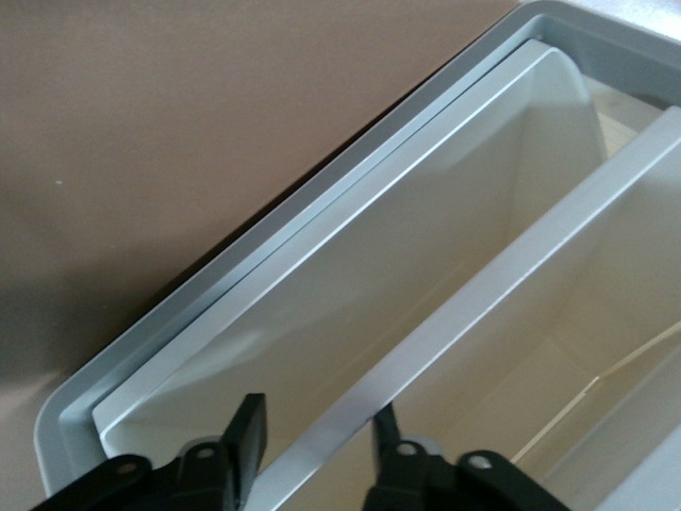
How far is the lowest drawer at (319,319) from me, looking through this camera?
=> 206 mm
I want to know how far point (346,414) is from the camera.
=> 140 mm
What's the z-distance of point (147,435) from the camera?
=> 174 mm
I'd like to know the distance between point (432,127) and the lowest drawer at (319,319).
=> 104 mm
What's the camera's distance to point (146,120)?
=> 120 mm
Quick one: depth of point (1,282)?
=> 126 mm
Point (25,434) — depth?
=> 180 mm
